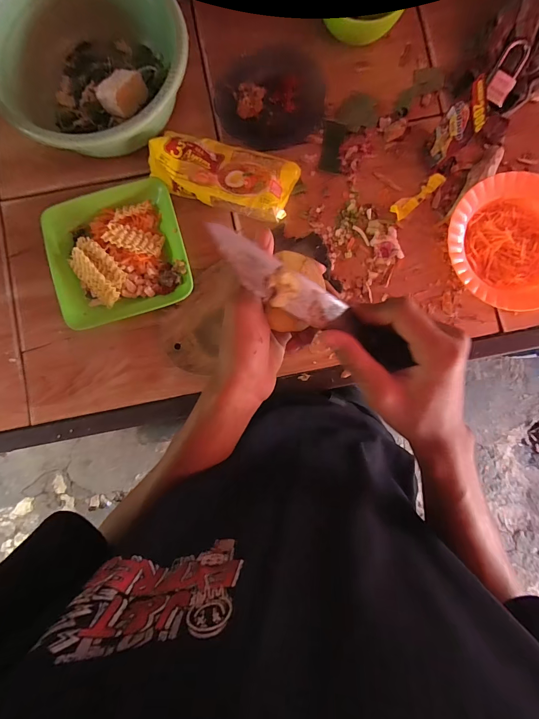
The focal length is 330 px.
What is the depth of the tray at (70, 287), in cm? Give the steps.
Opposite edges: (49, 271), (181, 234)
Actual size ≈ 23.1 cm
Size in the image = √((181 - 49)² + (271 - 234)²) = 137 px
Depth = focal length · actual size / size in the image = 330 · 23.1 / 137 = 55.6 cm
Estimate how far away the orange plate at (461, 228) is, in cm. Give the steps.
Opposite edges: (500, 172), (500, 309)
Actual size ≈ 22.3 cm
Size in the image = 309 - 172 = 137 px
Depth = focal length · actual size / size in the image = 330 · 22.3 / 137 = 53.7 cm
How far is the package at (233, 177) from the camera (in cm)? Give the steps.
Opposite edges: (148, 146), (295, 187)
Actual size ≈ 25.3 cm
Size in the image = √((295 - 148)² + (187 - 146)²) = 153 px
Depth = focal length · actual size / size in the image = 330 · 25.3 / 153 = 54.6 cm
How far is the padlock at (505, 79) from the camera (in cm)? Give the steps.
Opposite edges: (524, 39), (489, 103)
Actual size ≈ 12.2 cm
Size in the image = √((524 - 489)² + (103 - 39)²) = 73 px
Depth = focal length · actual size / size in the image = 330 · 12.2 / 73 = 55.2 cm
